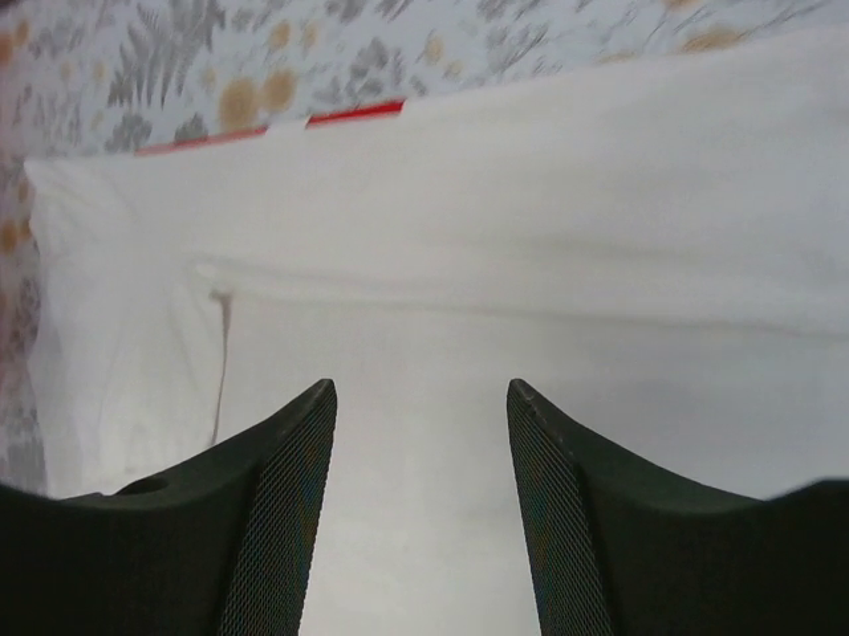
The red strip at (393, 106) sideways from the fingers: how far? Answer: 0.7 in to the left.
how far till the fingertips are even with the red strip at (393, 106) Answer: About 8.4 in.
